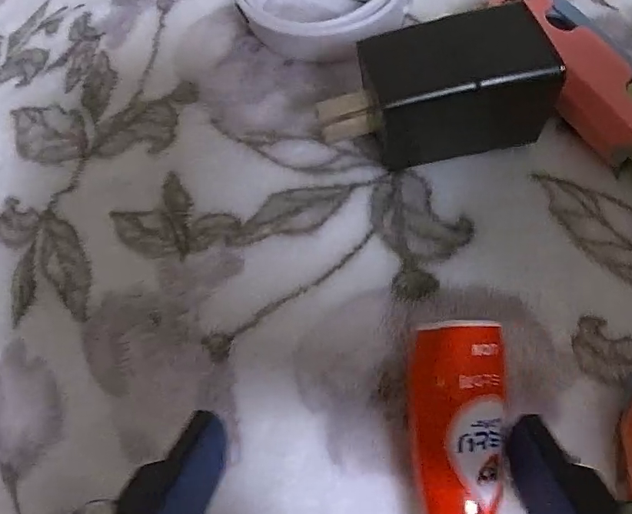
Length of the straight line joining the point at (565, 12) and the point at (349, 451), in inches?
6.4 in or so.
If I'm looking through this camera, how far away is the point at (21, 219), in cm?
15.6 cm or so.
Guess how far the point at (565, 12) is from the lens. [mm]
The point at (565, 12) sits about 134 mm away.
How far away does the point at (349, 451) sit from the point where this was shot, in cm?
The depth is 12.1 cm.
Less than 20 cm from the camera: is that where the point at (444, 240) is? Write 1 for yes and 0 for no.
1
